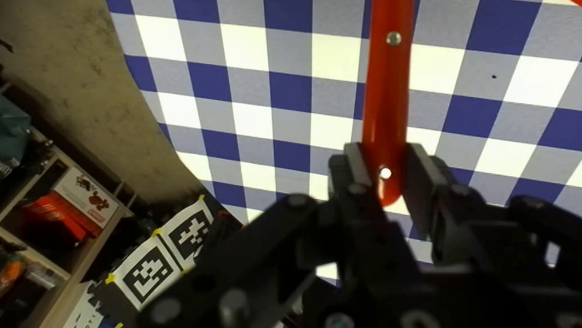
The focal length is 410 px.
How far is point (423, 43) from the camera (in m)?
0.332
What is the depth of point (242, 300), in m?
0.087
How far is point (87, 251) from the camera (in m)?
1.743
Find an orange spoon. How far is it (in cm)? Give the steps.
Pixel: (390, 68)
Edge pixels: (368, 61), (410, 64)
Size in the image = √((410 − 368)² + (64 − 61)²) = 42 px
Actual size ≈ 1.6 cm
Depth = focal length × actual size / size in the image = 410 × 1.6 / 42 = 15.6 cm
